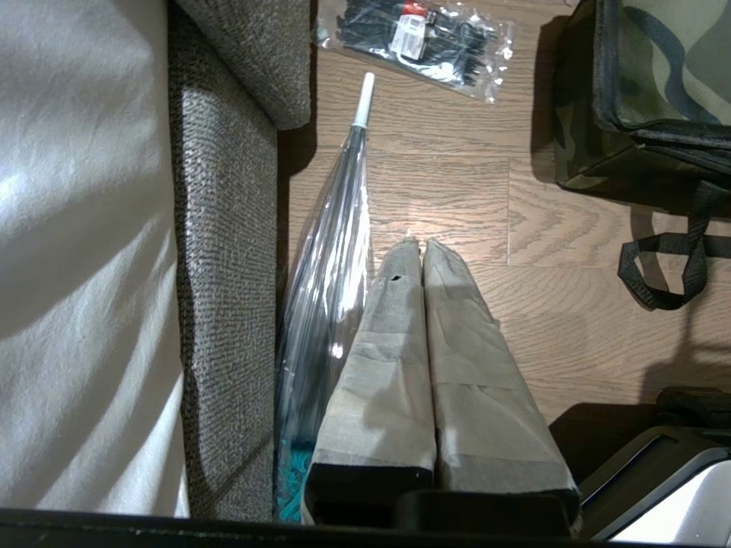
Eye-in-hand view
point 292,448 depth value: 51.6 cm
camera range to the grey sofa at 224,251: 32.8 cm
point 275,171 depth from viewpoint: 47.8 cm
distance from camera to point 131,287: 22.5 cm
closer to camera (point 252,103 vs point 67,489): point 67,489
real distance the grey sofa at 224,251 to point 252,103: 13.2 cm
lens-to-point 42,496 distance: 16.3 cm
